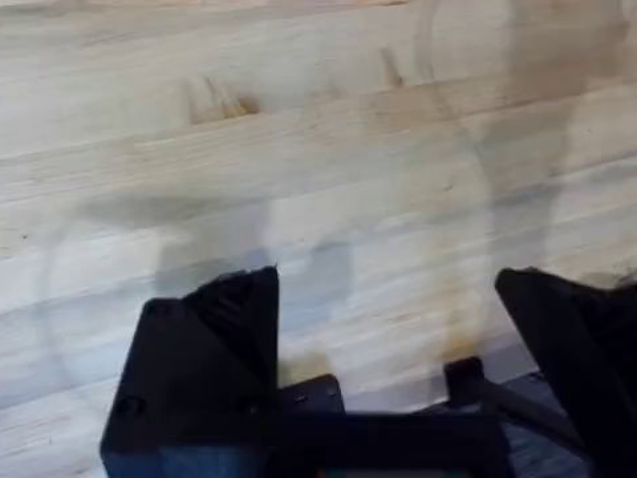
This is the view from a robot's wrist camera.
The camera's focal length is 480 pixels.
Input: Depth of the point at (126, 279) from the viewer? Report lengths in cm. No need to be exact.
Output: 46 cm
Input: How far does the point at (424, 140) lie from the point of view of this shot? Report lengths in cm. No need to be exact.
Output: 55 cm
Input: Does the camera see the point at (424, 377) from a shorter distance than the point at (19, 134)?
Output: no
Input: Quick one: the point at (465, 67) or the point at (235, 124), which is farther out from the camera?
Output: the point at (465, 67)
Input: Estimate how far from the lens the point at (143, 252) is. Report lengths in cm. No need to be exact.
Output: 47 cm
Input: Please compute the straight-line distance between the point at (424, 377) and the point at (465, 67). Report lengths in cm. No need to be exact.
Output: 36 cm
